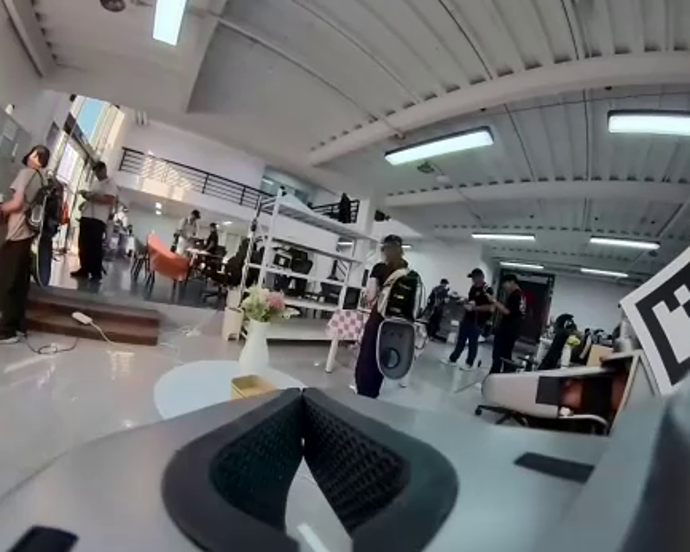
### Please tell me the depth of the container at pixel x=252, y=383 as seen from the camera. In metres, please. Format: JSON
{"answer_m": 0.62}

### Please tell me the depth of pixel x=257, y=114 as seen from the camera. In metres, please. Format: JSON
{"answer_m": 2.45}

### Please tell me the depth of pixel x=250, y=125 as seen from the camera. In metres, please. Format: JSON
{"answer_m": 2.69}

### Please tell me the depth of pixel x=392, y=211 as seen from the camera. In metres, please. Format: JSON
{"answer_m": 4.94}

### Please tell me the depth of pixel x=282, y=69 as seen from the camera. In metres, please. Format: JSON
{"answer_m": 1.75}

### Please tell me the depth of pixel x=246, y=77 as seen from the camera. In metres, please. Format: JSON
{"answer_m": 1.83}

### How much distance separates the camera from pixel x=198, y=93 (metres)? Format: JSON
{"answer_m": 2.00}

